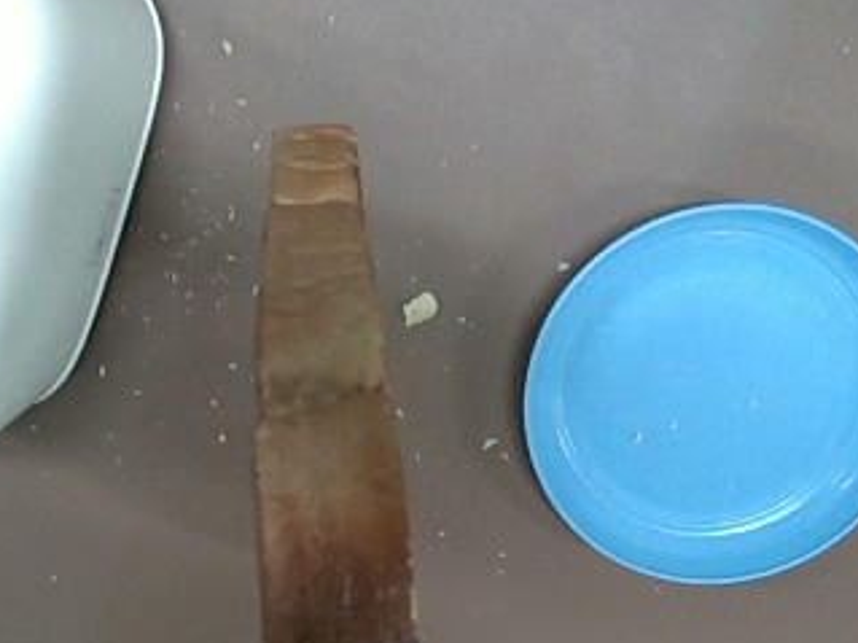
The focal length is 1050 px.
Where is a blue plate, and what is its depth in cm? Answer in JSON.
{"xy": [727, 369], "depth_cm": 53.1}
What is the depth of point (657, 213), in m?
0.519
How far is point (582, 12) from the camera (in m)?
0.496
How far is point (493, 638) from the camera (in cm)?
57.5
